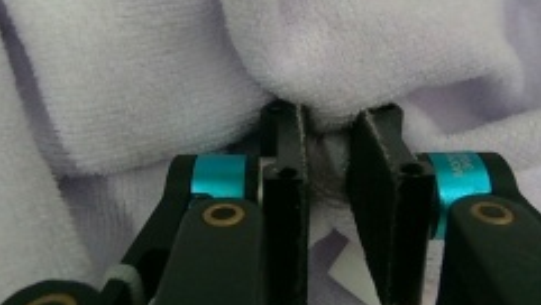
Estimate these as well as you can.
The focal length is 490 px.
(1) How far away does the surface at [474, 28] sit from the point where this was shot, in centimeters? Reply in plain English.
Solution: Roughly 11.3 centimeters.
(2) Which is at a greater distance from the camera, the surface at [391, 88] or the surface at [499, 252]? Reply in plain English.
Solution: The surface at [391, 88], by depth.
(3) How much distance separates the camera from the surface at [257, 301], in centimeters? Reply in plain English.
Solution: It's roughly 5.7 centimeters from the lens.
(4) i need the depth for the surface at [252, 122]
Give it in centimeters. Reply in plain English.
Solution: Depth: 11.6 centimeters.
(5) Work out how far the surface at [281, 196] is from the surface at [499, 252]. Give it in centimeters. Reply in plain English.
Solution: Roughly 3.4 centimeters in a straight line.
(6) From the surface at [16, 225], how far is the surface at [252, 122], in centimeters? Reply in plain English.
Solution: It comes to 5.3 centimeters.
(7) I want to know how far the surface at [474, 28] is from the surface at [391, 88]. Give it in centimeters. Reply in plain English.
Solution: Roughly 2.9 centimeters.
